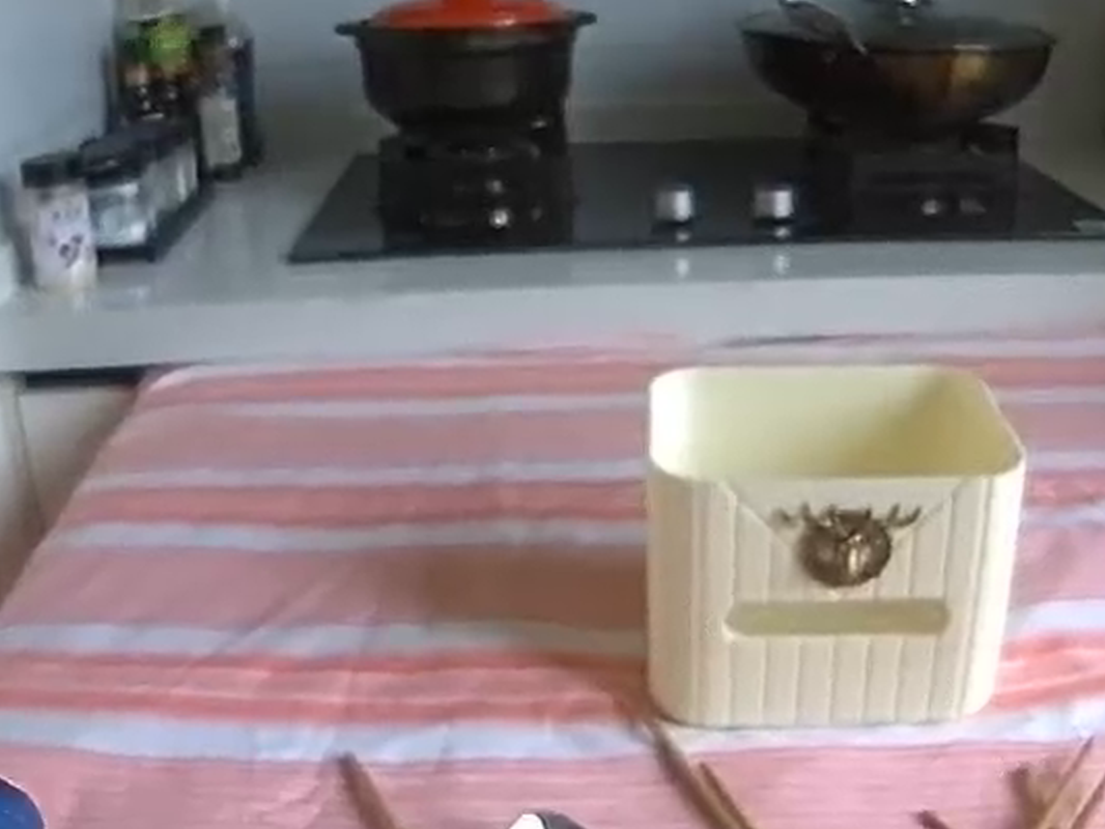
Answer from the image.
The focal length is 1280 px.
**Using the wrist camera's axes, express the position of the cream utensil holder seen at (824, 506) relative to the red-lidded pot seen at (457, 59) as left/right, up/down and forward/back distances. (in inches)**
Right: 8 inches, down: 15 inches, back: 25 inches

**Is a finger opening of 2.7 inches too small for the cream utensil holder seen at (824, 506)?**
Yes

